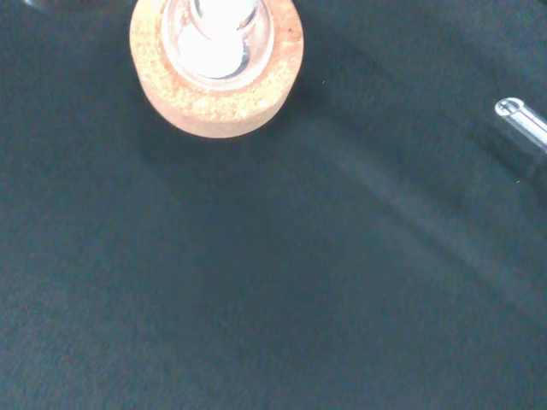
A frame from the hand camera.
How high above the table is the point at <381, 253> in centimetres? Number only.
0.0
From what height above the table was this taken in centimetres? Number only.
25.6
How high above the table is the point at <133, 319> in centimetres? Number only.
0.0
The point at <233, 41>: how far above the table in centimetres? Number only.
3.9
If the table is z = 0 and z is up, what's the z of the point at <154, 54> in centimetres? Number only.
2.9
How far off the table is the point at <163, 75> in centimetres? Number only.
2.8
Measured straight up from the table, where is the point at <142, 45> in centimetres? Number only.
2.8
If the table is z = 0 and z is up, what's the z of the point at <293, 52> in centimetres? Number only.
2.9
